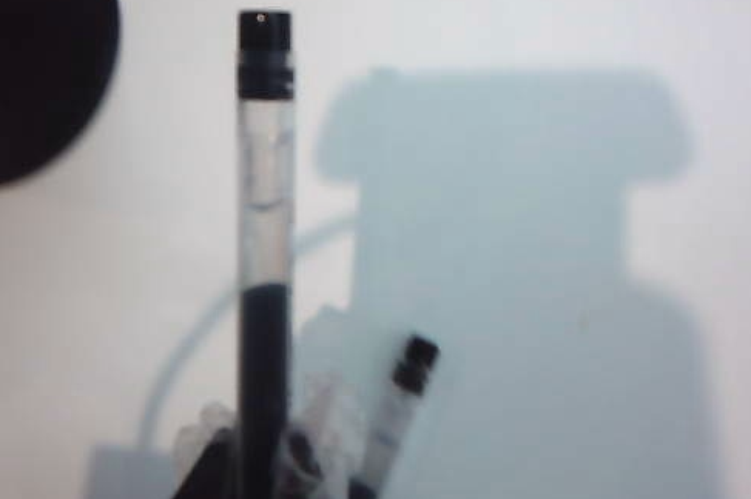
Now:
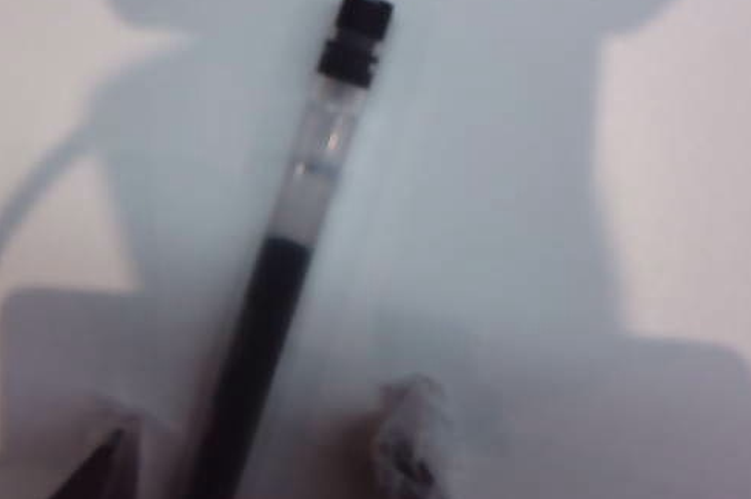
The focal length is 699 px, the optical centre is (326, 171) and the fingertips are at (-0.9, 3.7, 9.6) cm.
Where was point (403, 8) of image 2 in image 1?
[443, 349]
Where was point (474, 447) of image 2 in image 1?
out of view
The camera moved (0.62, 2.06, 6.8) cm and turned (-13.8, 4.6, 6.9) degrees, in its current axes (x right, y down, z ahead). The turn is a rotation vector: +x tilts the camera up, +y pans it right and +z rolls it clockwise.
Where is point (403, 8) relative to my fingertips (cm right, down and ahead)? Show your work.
Same point in image 1: (443, 349)
Lens distortion: small
Corrected for the turn = (443, 349) rotated by (13.8, -4.6, -6.9) degrees = (393, 165)
Disparity in y = 165 - 8 = 157 px
Pixels from centre = 165 - 171 = -6 px
Depth = (focal length * move down - pixels from centre * move ahead) / disparity = (699 * 2.06 - (-6) * 6.8) / 157 = (1439.94 - (-40.8)) / 157 = 1480.74 / 157 = 9.4 cm
Right of the camera = (x - centre x) * depth / focal length = (403 - 326) * 9.4 / 699 = 1.0 cm
Down from the camera = (y - centre y) * depth / focal length = (8 - 171) * 9.4 / 699 = -2.2 cm
From the fingertips = (right, down, depth) - fingertips = (1.0, -2.2, 9.4) - (-0.9, 3.7, 9.6) = (1.9, -5.9, -0.2) cm
Between the fingers? no
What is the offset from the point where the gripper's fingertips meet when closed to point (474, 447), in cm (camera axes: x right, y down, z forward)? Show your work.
Same point in image 1: out of view, so can't triangulate
Depth by eye ~ 10.3 cm
Right of the camera = (x - centre x) * depth / focal length = (474 - 326) * 10.3 / 699 = 2.2 cm
Down from the camera = (y - centre y) * depth / focal length = (447 - 171) * 10.3 / 699 = 4.1 cm
From the fingertips = (right, down, depth) - fingertips = (2.2, 4.1, 10.3) - (-0.9, 3.7, 9.6) = (3.1, 0.4, 0.7) cm
Between the fingers? maybe
